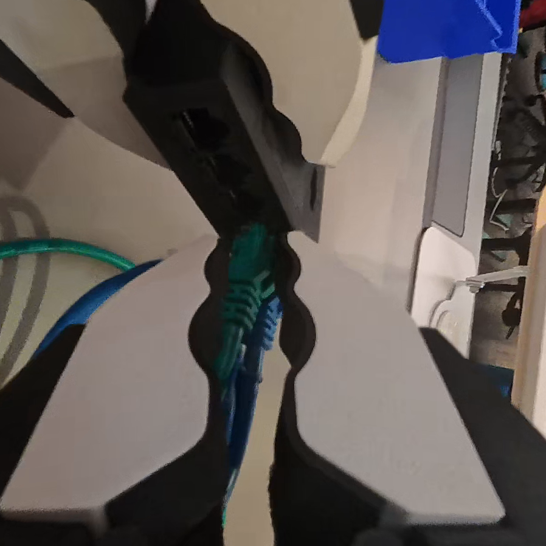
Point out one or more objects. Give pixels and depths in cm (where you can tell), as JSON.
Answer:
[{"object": "switch", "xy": [219, 138], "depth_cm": 11.3}, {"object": "blue plug", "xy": [266, 325]}]

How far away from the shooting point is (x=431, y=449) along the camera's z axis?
2.82 inches

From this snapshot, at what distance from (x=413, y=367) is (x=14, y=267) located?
189 mm

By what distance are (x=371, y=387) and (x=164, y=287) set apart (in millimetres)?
48

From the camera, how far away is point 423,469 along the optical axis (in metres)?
0.069

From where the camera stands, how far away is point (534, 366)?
1.328 feet

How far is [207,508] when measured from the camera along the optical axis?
0.252ft

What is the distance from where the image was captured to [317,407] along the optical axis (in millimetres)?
77

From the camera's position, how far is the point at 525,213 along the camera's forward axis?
2.652m

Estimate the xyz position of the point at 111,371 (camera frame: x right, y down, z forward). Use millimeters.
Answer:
(-28, 17, 82)

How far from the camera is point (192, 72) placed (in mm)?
99

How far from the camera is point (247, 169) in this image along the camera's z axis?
0.395 ft

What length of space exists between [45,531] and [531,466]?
0.216 ft

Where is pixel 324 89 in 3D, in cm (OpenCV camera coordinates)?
(1.2, -4.1, 11.2)
